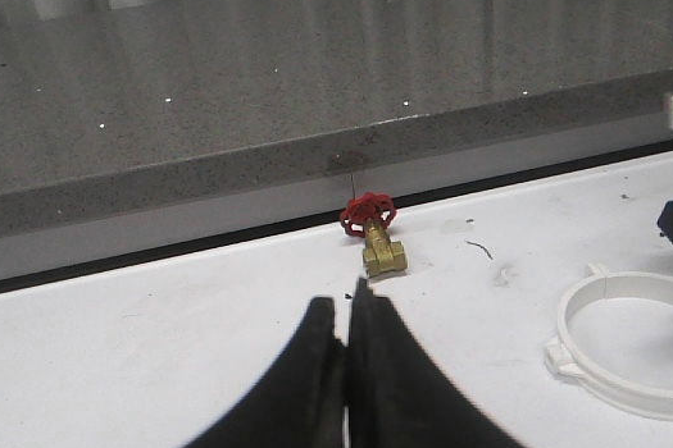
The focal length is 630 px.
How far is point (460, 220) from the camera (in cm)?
58.6
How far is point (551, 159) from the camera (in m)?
0.634
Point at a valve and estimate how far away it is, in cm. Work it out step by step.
Location: (368, 214)
Edge pixels: (363, 194), (380, 273)
Size in pixels = √((380 - 363)² + (273 - 194)²) = 81 px
Real size ≈ 7.2 cm
Distance = focal length · real size / size in pixels = 630 · 7.2 / 81 = 56.0 cm
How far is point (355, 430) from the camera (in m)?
0.100
